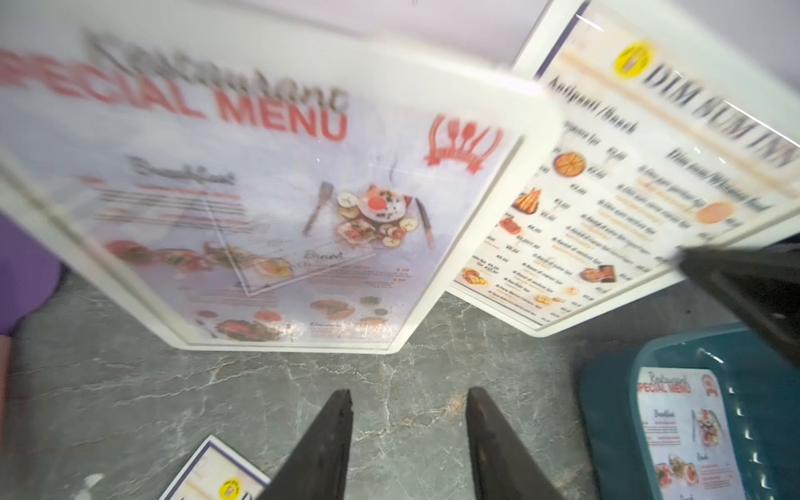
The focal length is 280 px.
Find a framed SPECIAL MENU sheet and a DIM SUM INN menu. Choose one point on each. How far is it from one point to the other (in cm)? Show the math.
Framed SPECIAL MENU sheet: pixel (271, 174), depth ≈ 8.7 cm
DIM SUM INN menu: pixel (665, 171), depth ≈ 15.5 cm
Difference in the image plane ≈ 18.7 cm
Depth difference = 15.5 − 8.7 = 6.8 cm
Total distance = √(difference in the image plane² + depth difference²) = √(18.7² + 6.8²) = 19.9 cm
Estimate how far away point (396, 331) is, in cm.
20.1
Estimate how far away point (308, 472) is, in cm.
6.1
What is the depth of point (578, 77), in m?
0.138
